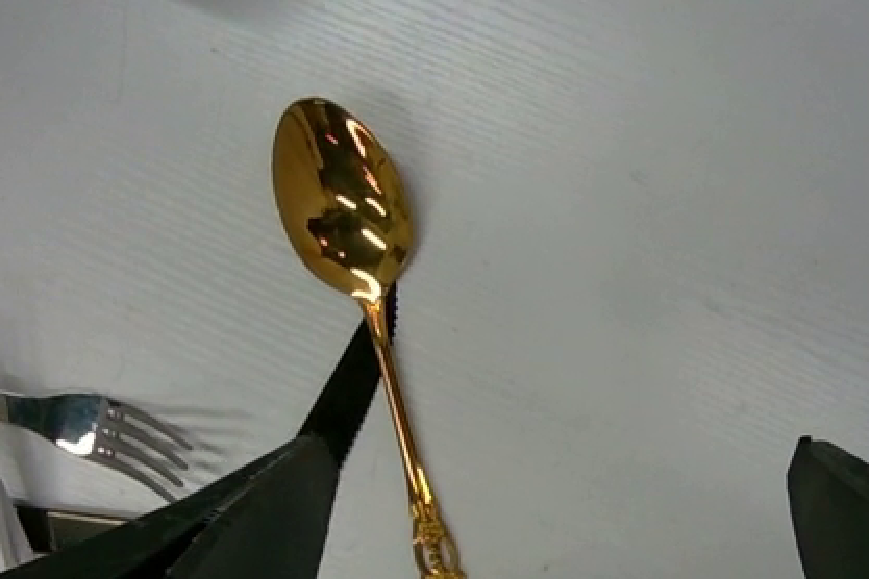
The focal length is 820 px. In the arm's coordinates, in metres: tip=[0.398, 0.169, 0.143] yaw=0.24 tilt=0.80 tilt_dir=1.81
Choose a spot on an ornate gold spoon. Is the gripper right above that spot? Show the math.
Ornate gold spoon: at (340, 232)
Going straight down, the gripper lands at: (562, 381)
Offset right in the picture ~ -0.072 m
Offset up in the picture ~ 0.052 m
Picture right, in the arm's axes = (cos(yaw), sin(yaw)) = (cos(0.24), sin(0.24)) = (0.971, 0.238)
Picture up, in the arm's axes = (-sin(yaw), cos(yaw)) = (-0.238, 0.971)
Move = offset right * picture right + offset up * picture up = -0.072 * (0.971, 0.238) + 0.052 * (-0.238, 0.971) = (-0.082, 0.033) m
Goal = tip + move = (0.398, 0.169) + (-0.082, 0.033) = (0.316, 0.202) m
Distance to move = sqrt((-0.082)**2 + 0.033**2) = 0.088 m
Lined up (within 0.02 m)? 0.088 >= 0.02, so no
